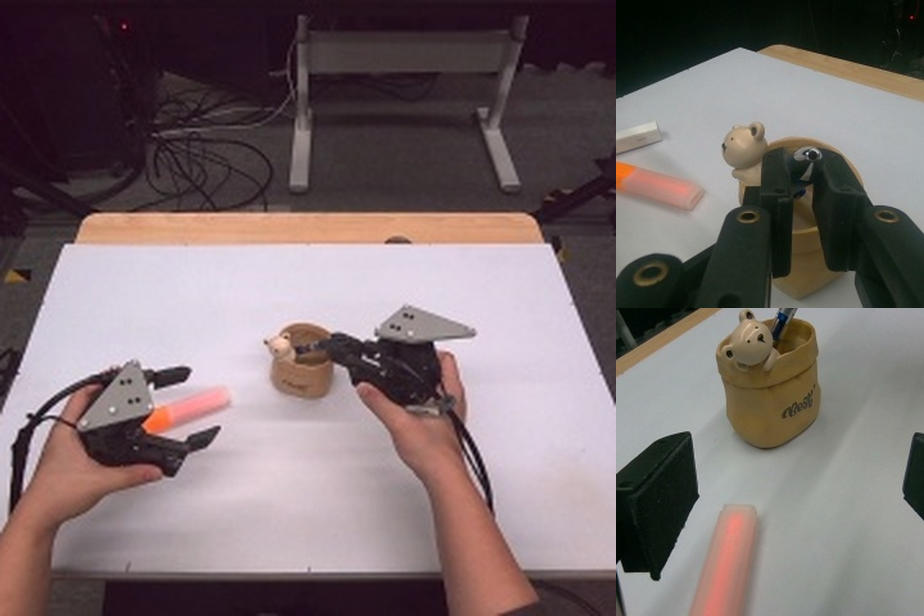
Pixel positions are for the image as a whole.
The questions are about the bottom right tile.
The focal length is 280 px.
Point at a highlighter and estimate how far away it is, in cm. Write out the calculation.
Pixel: (728, 565)
Endpoints: (707, 558), (751, 566)
Size in pixels = √((751 - 707)² + (566 - 558)²) = 45 px
Real size ≈ 2.7 cm
Distance from the camera = focal length × real size / size in pixels = 280 × 2.7 / 45 = 16.8 cm
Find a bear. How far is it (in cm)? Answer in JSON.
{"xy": [748, 341], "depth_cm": 17.0}
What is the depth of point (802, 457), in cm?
23.1
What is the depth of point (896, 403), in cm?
25.8
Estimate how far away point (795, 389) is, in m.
0.210
